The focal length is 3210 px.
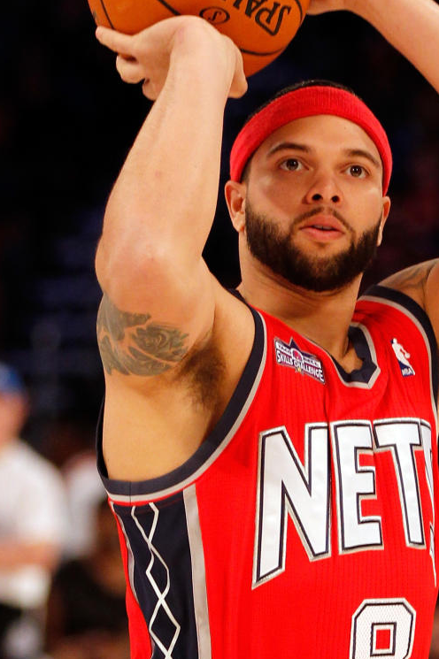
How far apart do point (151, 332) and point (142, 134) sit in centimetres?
35

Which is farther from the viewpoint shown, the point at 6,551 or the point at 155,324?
the point at 6,551

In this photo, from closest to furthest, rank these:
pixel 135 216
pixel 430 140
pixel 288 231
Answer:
pixel 135 216, pixel 288 231, pixel 430 140

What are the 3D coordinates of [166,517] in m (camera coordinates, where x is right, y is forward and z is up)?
(-0.09, 5.61, -0.33)

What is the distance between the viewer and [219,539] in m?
5.58

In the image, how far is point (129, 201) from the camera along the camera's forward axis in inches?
210

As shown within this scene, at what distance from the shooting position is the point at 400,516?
594 cm

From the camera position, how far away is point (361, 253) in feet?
20.7

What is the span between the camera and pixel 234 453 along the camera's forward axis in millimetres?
5642

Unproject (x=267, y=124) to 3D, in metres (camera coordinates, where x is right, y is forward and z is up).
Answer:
(0.10, 6.48, 0.41)

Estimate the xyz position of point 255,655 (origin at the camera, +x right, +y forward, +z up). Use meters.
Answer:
(0.06, 5.56, -0.56)

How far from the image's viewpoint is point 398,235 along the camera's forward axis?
73.4ft

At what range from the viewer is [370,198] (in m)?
6.36

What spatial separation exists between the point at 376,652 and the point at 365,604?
93 millimetres

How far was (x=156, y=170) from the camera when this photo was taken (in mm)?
5360

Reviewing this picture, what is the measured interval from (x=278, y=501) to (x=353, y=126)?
3.54ft

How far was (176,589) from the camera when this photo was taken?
18.5 ft

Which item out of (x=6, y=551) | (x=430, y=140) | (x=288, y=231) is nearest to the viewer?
(x=288, y=231)

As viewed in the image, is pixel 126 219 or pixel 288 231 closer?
pixel 126 219

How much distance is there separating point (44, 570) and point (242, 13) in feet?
37.6

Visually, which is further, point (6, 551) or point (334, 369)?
point (6, 551)

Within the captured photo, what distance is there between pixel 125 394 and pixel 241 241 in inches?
46.3

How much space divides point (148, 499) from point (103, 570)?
13604 millimetres
